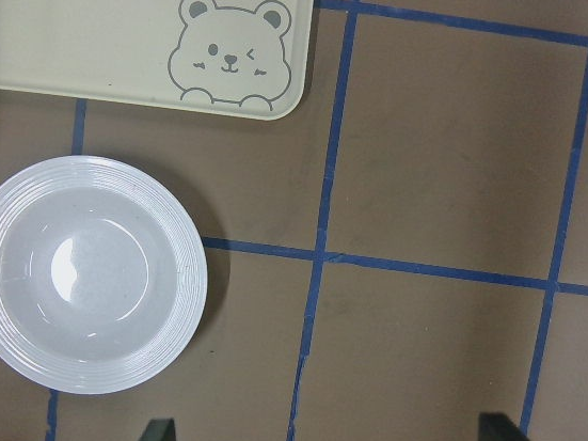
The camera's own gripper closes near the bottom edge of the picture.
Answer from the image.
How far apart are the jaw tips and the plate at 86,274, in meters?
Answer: 0.383 m
